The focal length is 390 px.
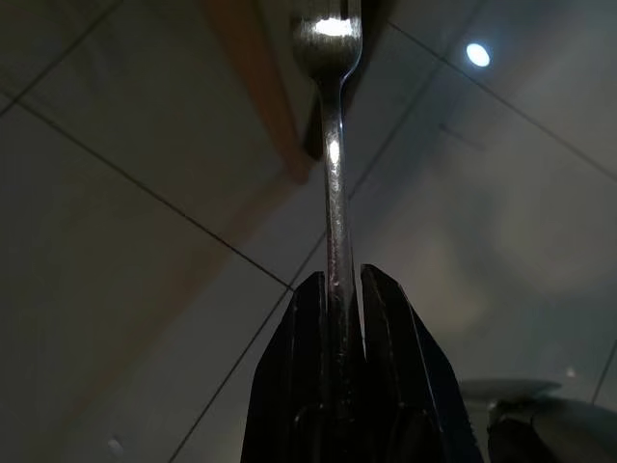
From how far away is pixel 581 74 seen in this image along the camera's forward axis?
866 mm

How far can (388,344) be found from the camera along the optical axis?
74mm

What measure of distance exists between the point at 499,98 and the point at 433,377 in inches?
35.93

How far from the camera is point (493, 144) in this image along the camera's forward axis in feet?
2.67

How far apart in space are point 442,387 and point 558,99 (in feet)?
3.23

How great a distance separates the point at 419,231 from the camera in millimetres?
759

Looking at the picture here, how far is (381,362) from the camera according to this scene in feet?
0.24

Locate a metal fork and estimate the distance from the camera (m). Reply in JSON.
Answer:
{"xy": [332, 145], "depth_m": 0.117}

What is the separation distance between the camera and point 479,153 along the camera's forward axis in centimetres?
80.9

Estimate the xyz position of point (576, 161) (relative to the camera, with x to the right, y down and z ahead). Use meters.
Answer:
(0.559, -0.150, 0.823)

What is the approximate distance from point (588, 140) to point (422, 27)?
1.415 ft

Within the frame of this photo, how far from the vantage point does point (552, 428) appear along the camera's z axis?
327 millimetres

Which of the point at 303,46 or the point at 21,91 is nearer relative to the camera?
the point at 303,46

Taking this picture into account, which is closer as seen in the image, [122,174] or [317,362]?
[317,362]

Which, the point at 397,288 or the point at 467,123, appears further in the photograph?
the point at 467,123

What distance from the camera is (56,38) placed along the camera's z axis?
32.53 inches

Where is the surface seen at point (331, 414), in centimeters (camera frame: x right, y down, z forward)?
(0.4, 3.2, 7.0)

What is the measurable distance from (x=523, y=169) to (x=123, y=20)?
90.4 centimetres
